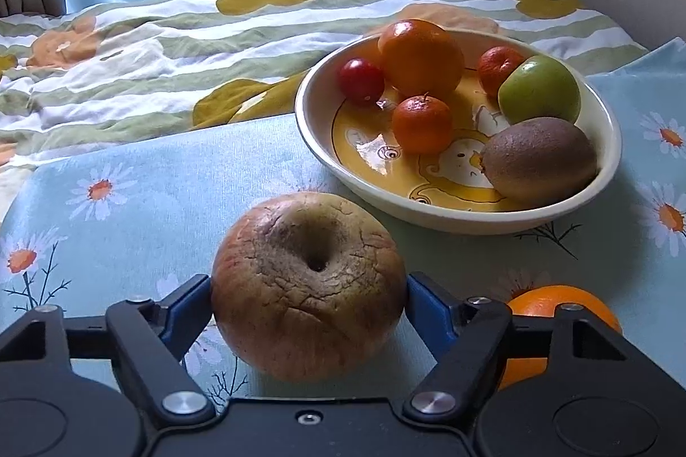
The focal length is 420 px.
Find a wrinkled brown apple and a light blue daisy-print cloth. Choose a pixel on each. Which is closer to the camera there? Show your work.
Wrinkled brown apple: at (308, 272), depth ≈ 12.7 cm
Light blue daisy-print cloth: at (97, 229), depth ≈ 23.7 cm
Comparison: 12.7 < 23.7
Answer: wrinkled brown apple
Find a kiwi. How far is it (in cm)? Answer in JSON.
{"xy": [537, 162], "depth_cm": 18.8}
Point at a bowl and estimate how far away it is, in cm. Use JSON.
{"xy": [317, 104], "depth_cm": 26.0}
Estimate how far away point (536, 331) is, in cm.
8.8
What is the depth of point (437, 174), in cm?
23.0
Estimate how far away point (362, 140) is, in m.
0.258
